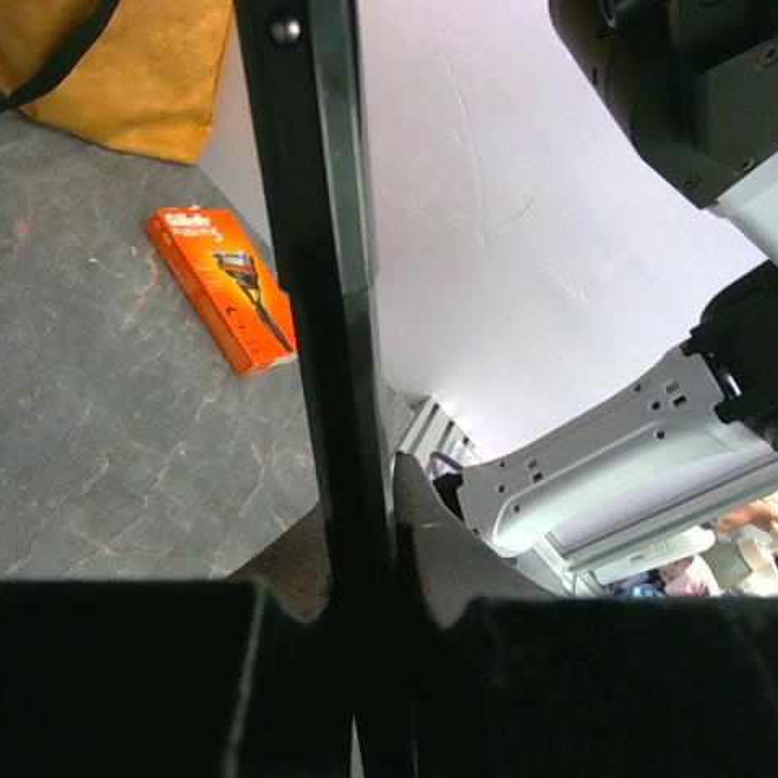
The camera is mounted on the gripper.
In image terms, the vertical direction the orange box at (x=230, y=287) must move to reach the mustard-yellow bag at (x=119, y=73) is up.
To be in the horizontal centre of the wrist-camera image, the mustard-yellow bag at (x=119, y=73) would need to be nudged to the right.
